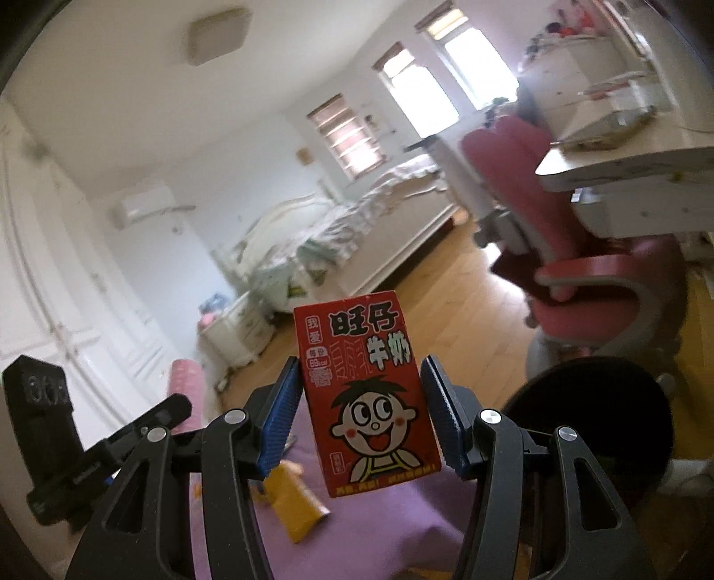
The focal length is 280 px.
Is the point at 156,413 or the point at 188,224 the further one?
the point at 188,224

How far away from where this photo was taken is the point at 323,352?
0.113 metres

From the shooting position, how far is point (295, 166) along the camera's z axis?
3.975 meters

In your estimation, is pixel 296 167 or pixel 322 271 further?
pixel 296 167

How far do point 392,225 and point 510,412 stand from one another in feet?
6.432

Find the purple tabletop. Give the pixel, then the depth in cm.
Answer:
(401,514), 22.1 cm

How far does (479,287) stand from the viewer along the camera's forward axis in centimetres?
156.4

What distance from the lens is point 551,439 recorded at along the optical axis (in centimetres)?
6.2

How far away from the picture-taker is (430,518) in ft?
0.803

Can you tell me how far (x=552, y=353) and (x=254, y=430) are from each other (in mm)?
924

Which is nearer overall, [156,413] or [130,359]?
[156,413]

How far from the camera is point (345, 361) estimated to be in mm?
112

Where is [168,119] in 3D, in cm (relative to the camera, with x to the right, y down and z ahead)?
(-218.4, -205.2, 208.2)

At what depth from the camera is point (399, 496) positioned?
236 millimetres

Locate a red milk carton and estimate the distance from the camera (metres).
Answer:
[367,393], 0.107 metres

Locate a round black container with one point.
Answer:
[593,415]

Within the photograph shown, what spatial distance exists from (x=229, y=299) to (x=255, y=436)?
3571 millimetres

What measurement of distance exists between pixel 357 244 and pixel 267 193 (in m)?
2.544

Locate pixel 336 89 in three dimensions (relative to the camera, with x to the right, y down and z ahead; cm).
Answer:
(-36.9, -343.5, 358.0)

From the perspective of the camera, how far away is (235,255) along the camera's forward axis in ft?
11.602
